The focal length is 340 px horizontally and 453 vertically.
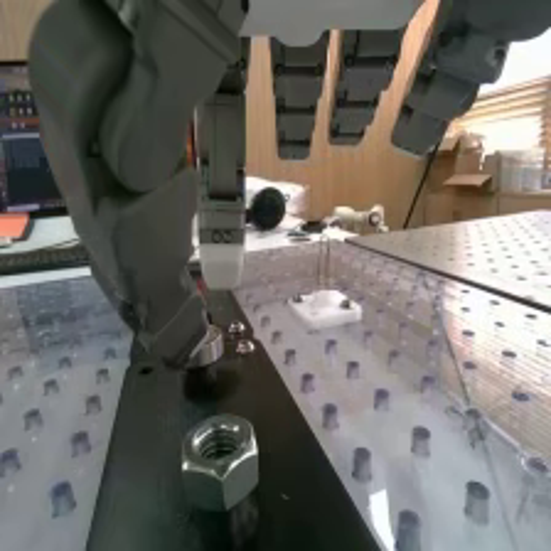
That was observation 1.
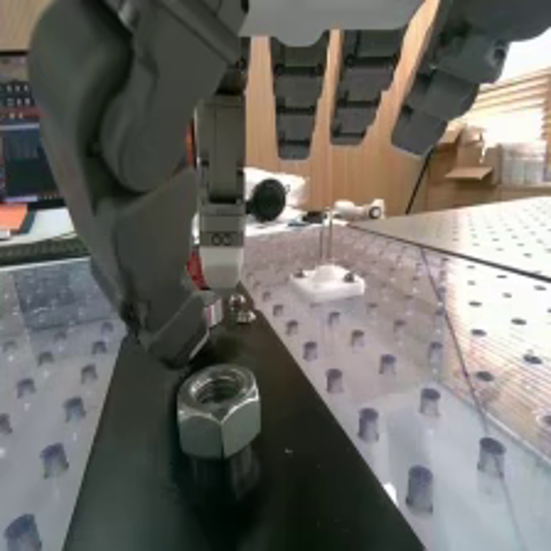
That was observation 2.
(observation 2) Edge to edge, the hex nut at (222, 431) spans 18 millimeters.
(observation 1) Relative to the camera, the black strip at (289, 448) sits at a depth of 109 millimeters.
